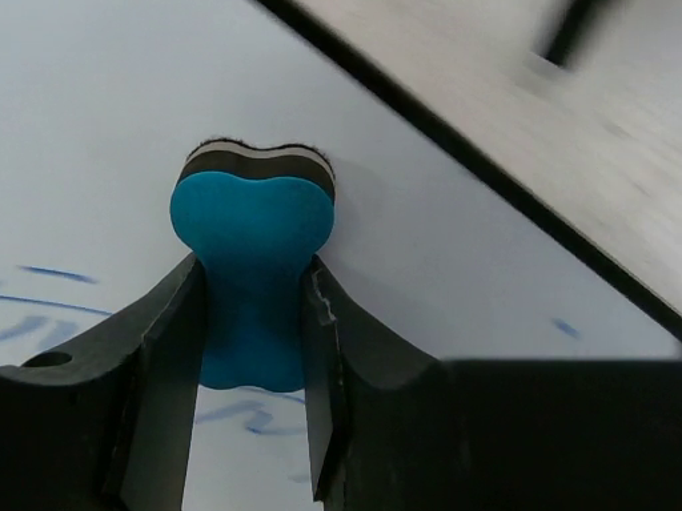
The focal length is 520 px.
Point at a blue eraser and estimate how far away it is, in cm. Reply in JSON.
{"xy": [252, 208], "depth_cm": 12.0}
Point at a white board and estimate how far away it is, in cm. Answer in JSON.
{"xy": [51, 153], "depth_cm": 15.5}
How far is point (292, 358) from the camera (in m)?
0.140
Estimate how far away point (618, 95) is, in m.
0.191
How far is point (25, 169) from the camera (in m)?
0.159
